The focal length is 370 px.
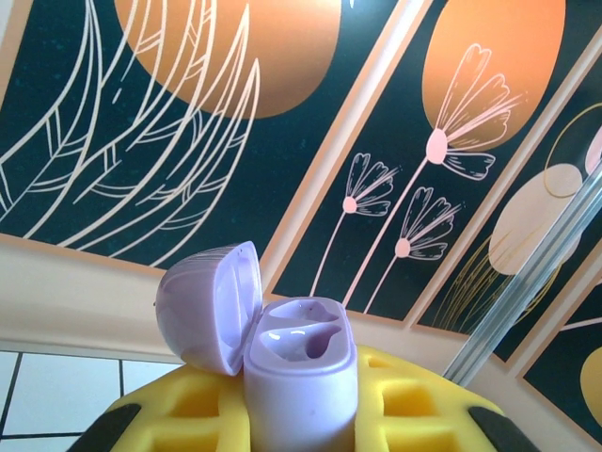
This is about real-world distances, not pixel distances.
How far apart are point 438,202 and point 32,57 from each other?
552 millimetres

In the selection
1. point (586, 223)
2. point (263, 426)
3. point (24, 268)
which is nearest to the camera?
point (263, 426)

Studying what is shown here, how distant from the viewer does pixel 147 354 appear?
47.3 centimetres

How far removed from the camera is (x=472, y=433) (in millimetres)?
56

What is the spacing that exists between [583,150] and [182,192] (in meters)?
0.748

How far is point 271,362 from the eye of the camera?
6.2cm

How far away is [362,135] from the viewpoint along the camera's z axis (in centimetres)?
48.8

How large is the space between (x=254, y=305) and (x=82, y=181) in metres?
0.360

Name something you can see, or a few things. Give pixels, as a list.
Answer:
- open purple case [301, 362]

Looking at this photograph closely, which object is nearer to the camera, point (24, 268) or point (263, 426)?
point (263, 426)

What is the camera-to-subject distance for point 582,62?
0.601m

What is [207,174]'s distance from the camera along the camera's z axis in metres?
0.426

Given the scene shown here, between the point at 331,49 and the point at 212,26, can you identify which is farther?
the point at 331,49

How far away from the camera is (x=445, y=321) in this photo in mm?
780

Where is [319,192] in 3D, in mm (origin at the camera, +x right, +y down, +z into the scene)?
(27, -48, 501)

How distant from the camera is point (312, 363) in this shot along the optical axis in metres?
0.062

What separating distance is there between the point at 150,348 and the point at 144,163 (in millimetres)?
249

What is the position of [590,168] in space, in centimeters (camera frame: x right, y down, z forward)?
(59.1, -12.2, 74.8)
